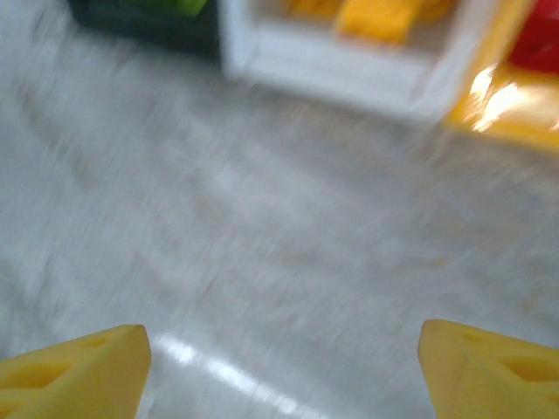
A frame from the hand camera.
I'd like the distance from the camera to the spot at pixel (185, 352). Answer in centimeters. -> 20.9 cm
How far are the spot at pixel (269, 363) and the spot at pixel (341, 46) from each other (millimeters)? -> 176 mm
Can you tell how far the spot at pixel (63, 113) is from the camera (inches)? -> 10.1 in
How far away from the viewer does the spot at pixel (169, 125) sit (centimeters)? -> 23.4 cm
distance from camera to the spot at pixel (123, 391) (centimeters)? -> 8.1 cm
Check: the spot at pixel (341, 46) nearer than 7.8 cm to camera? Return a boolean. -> false
